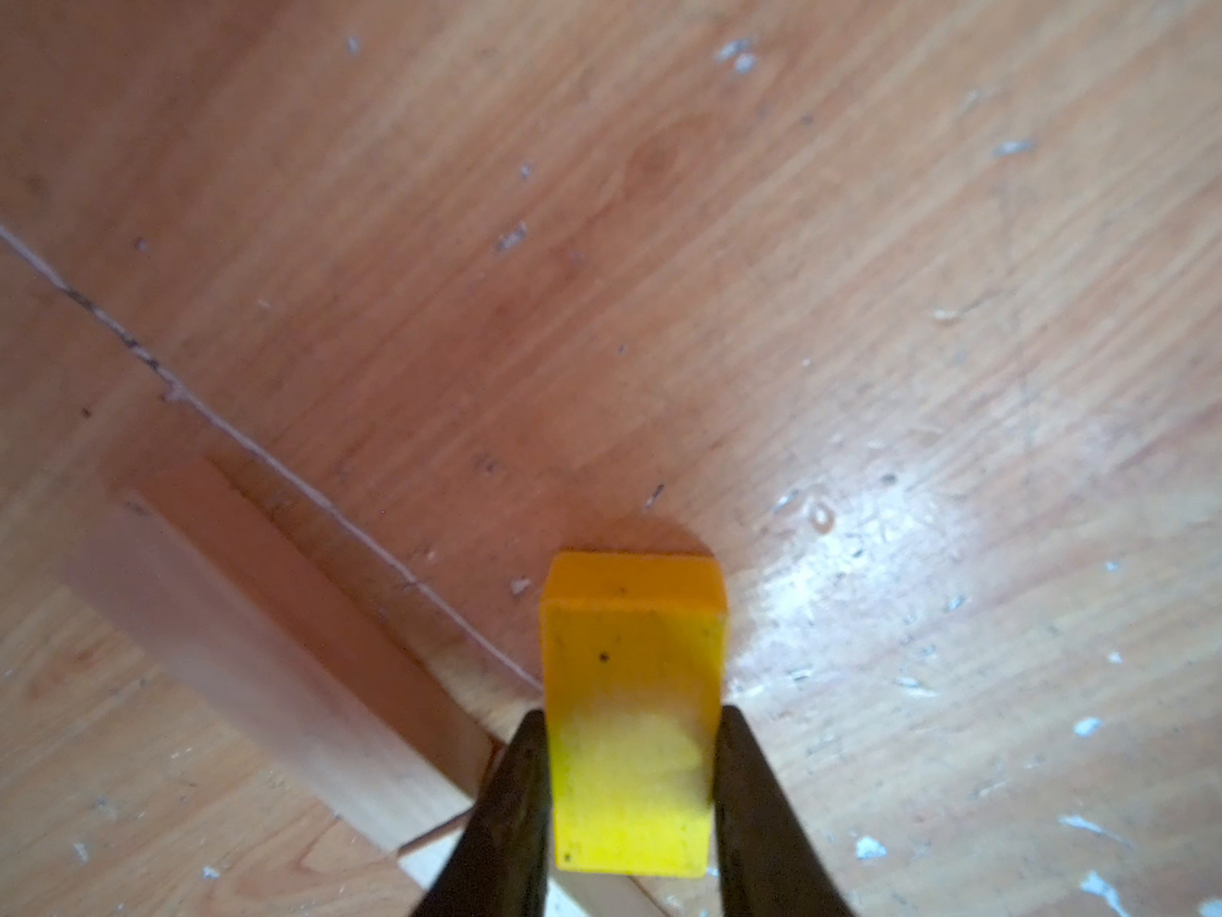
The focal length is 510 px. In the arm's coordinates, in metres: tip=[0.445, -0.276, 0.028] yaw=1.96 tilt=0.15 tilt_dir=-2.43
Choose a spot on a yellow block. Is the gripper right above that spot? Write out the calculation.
Yellow block: at (634, 659)
Where the gripper would land: (635, 733)
Offset right in the picture ≈ 0.001 m
Offset up in the picture ≈ 0.022 m
Picture right, in the arm's axes = (cos(yaw), sin(yaw)) = (cos(1.96), sin(1.96)) = (-0.379, 0.925)
Picture up, in the arm's axes = (-sin(yaw), cos(yaw)) = (-0.925, -0.379)
Move = offset right × picture right + offset up × picture up = 0.001 × (-0.379, 0.925) + 0.022 × (-0.925, -0.379) = (-0.021, -0.007) m
New position = tip + move = (0.445, -0.276) + (-0.021, -0.007) = (0.424, -0.283) m
Length of the move = √((-0.021)² + (-0.007)²) = 0.022 m
Lined up (within 0.02 m)? 0.022 ≥ 0.02, so no
